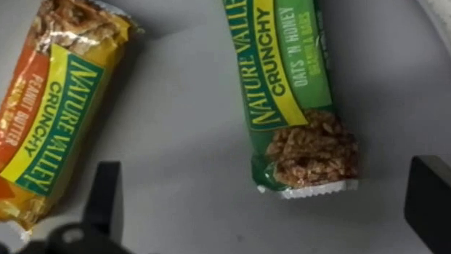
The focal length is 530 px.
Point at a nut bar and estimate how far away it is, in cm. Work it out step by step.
Pixel: (81, 30)
Endpoints: (6, 92), (87, 126)
Apparent size = √((87 - 6)² + (126 - 92)²) = 88 px
True size ≈ 3.9 cm
Depth = focal length × true size / apparent size = 530 × 3.9 / 88 = 23.5 cm
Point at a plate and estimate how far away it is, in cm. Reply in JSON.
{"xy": [323, 247], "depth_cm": 25.9}
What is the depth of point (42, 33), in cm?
22.5
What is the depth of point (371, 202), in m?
0.25
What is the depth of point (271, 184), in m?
0.24
